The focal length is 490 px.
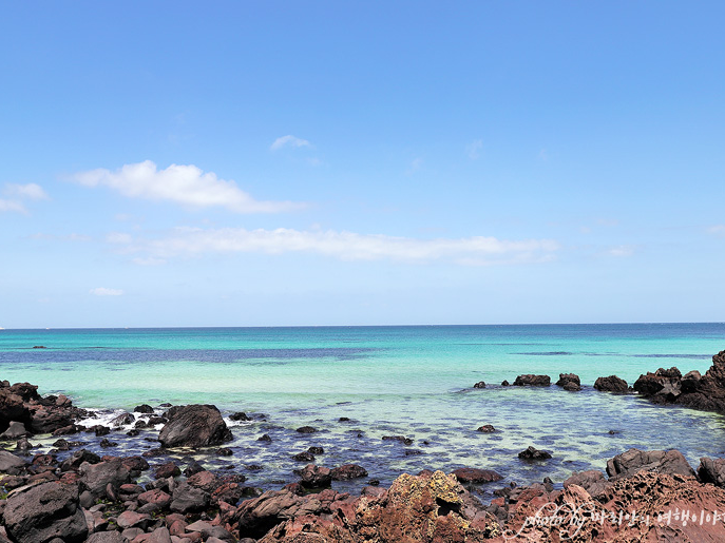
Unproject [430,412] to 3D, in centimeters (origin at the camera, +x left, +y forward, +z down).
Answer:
(-352, 2580, 744)

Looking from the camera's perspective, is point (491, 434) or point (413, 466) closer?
point (413, 466)

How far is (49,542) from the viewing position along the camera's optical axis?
358 inches

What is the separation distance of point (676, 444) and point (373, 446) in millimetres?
11884

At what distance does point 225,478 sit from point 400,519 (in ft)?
29.6

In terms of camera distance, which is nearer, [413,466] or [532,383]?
[413,466]

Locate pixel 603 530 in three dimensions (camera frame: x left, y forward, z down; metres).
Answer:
(-2.91, 6.01, 3.15)

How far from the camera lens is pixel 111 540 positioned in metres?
8.99

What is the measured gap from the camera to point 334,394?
3286 cm

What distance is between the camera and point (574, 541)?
5.93 m

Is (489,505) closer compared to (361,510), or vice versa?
(361,510)

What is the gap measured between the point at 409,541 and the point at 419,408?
21.0 metres

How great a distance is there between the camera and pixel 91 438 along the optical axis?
20.4 metres

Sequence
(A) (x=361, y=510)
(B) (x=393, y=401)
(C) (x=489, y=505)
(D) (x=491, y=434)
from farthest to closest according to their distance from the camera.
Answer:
(B) (x=393, y=401) → (D) (x=491, y=434) → (C) (x=489, y=505) → (A) (x=361, y=510)

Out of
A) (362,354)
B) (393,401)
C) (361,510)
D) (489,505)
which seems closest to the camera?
(361,510)

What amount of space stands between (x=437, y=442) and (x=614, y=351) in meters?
67.3

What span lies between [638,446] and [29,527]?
19.4m

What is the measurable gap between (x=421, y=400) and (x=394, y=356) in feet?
127

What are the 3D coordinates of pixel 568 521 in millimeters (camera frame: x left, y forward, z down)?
(-2527, 6096, 3086)

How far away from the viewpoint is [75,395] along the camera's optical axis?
1313 inches

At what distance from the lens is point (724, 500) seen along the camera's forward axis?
676cm

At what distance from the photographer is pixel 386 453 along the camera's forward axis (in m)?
17.3

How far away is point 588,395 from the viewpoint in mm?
33405
